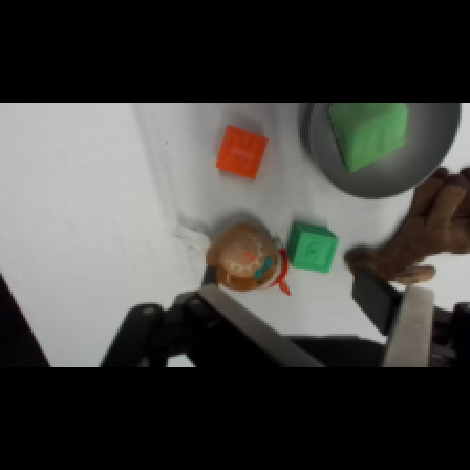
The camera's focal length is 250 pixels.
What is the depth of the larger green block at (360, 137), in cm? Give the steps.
Actual span ≈ 9.2 cm
Opposite edges: (334, 137), (403, 137)
Span in pixels = 403 - 334 = 69 px
Depth = focal length · actual span / span in pixels = 250 · 9.2 / 69 = 33.3 cm
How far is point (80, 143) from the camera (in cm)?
38.3
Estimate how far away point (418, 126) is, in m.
0.350
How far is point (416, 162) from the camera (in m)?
0.348
